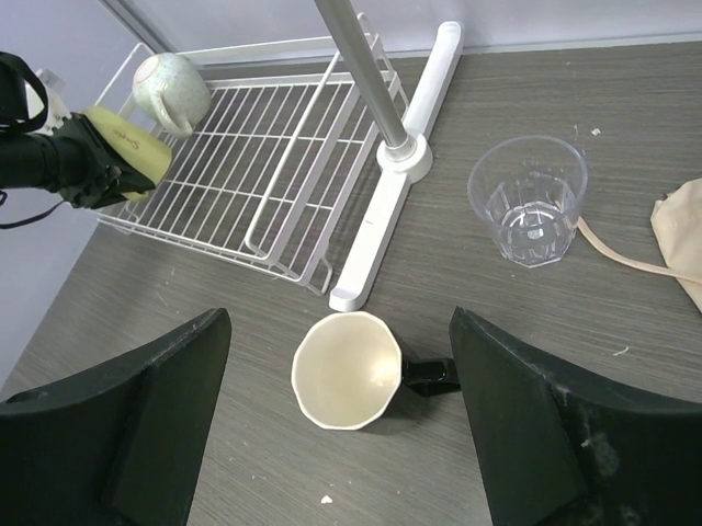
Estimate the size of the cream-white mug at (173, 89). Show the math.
True span ≈ 9.6 cm
Edge pixels: (150, 116), (194, 65)
Span in pixels = √((194 − 150)² + (116 − 65)²) = 67 px
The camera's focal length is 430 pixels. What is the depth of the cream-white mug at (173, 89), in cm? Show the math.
Depth = focal length × true span ÷ span in pixels = 430 × 9.6 ÷ 67 = 61.6 cm
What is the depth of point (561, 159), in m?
0.331
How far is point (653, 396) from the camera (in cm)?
7.7
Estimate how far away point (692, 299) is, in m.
0.314
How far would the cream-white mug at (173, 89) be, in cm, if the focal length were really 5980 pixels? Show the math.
Depth = focal length × true span ÷ span in pixels = 5980 × 9.6 ÷ 67 = 856.8 cm
